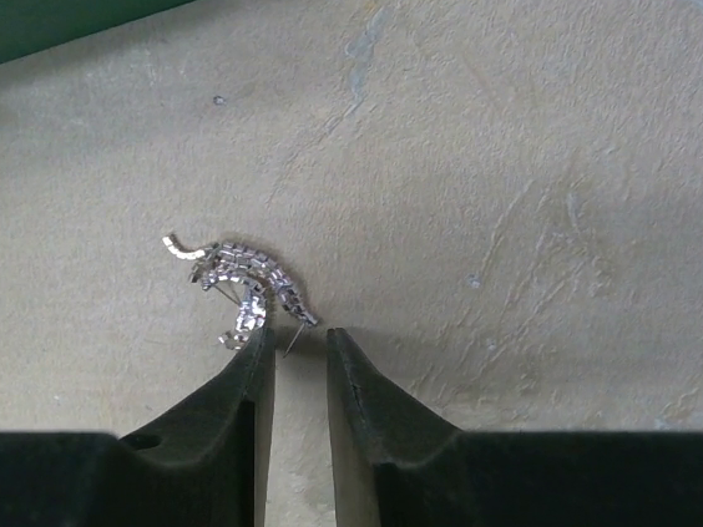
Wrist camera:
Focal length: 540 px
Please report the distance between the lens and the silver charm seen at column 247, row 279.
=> ~148 mm.
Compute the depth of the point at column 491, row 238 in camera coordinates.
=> ~143 mm.
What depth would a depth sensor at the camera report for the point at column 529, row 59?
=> ~129 mm.
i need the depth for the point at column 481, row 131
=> ~134 mm.
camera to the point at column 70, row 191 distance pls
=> ~141 mm.
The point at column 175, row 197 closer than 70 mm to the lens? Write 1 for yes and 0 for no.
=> 0
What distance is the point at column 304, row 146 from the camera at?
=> ~136 mm.
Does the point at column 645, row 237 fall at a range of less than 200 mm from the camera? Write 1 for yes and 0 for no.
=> 1
